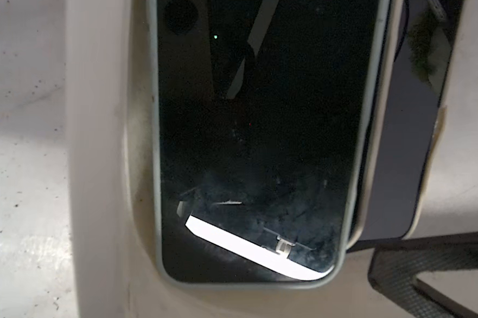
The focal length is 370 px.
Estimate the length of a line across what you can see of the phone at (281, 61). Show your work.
Actual size ≈ 7.8 cm
Opposite edges: (151, 61), (380, 61)
Apparent size = 380 - 151 = 229 px
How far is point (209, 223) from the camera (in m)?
0.140
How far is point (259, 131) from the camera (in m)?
0.130
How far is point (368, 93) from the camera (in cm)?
12.7
